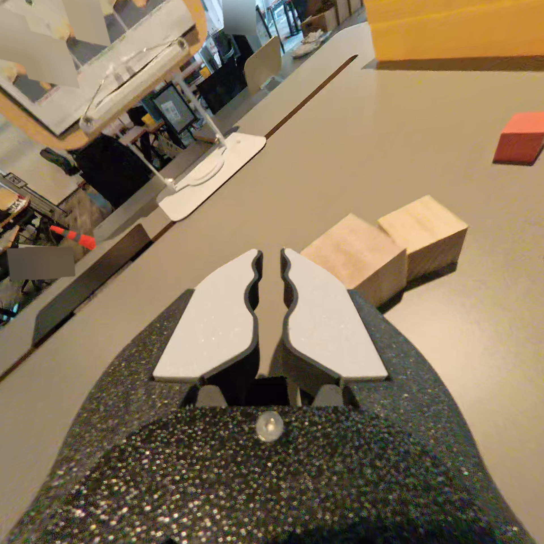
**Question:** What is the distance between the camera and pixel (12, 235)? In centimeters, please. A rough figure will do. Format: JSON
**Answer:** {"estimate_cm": 323}

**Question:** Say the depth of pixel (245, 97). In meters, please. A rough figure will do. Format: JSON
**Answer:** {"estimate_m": 1.99}

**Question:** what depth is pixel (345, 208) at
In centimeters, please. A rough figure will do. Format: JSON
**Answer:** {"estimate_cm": 25}

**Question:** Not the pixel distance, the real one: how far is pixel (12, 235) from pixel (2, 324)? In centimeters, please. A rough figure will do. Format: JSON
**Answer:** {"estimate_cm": 141}

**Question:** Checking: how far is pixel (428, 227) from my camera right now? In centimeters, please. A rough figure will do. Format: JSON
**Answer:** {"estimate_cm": 15}

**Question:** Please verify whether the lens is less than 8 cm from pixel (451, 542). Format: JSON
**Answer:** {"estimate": true}

